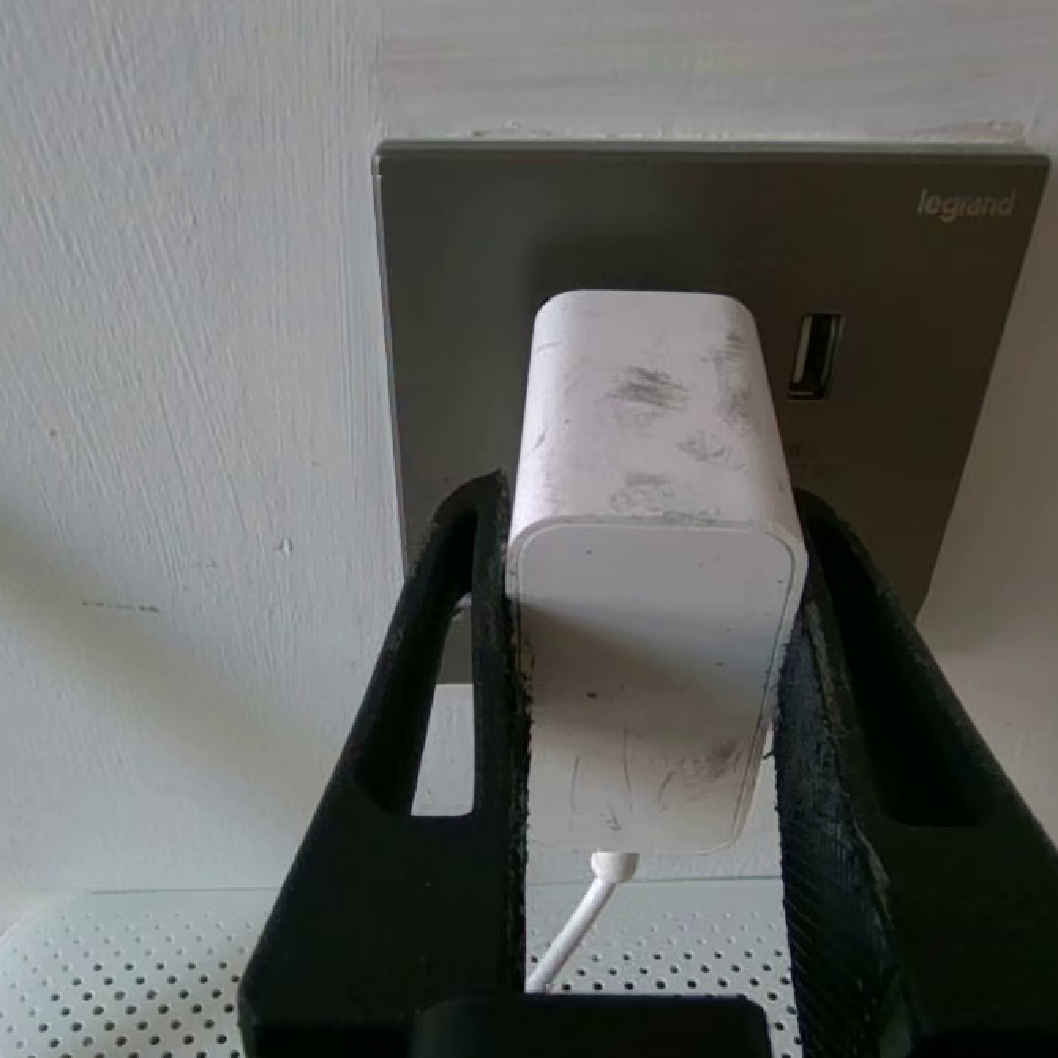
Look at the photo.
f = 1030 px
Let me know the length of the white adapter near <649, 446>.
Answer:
7.1 centimeters
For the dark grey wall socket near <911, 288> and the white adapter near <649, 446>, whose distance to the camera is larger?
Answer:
The dark grey wall socket
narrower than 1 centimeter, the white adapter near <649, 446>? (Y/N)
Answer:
N
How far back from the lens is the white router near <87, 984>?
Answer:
19.5 centimeters
